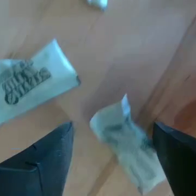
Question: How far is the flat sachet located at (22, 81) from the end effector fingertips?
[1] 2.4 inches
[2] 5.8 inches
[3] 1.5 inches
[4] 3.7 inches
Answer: [1] 2.4 inches

